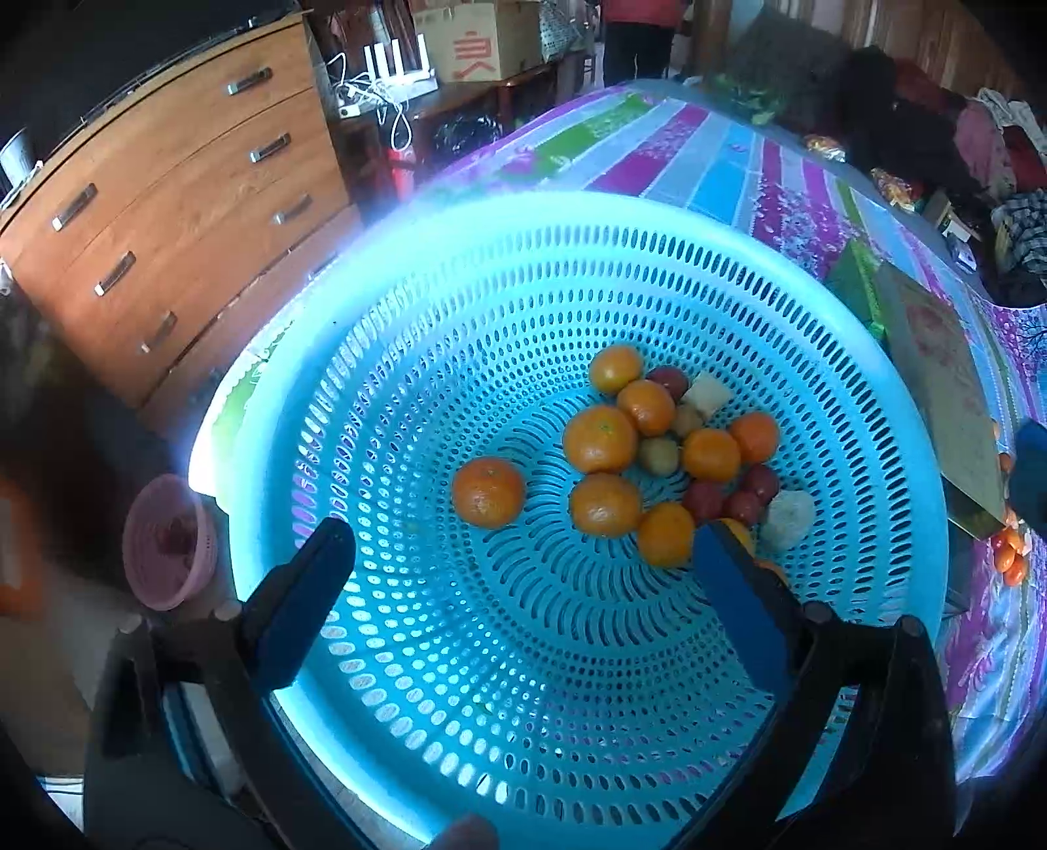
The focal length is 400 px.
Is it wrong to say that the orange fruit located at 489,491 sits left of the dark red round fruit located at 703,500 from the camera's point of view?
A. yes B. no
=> B.
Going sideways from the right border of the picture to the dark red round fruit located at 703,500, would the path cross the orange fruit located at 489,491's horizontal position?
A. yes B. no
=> B.
